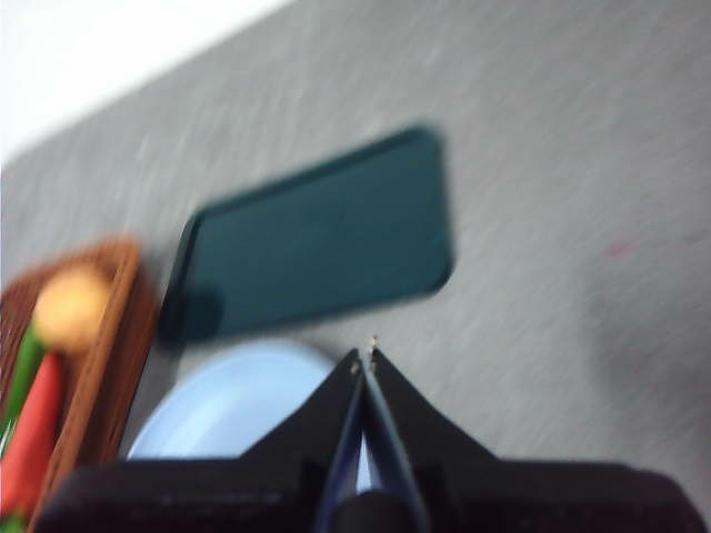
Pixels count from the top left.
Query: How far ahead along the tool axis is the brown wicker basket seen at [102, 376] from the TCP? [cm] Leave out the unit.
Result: 20.7
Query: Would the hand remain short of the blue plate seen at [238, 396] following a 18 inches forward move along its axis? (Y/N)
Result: N.
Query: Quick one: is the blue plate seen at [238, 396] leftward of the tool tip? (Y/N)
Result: Y.
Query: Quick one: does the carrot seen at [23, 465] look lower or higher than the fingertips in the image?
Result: Lower.
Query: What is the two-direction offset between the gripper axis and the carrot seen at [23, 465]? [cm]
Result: 25.9 left, 20.8 down
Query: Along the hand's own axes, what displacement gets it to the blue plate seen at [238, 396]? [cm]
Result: 8.9 left, 14.3 down, 19.3 forward
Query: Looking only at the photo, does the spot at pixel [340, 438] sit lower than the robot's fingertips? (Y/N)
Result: Y.
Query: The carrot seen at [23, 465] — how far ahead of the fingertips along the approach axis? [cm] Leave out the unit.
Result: 19.6
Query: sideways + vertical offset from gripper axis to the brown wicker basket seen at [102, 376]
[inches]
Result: 7.5 left, 5.3 down
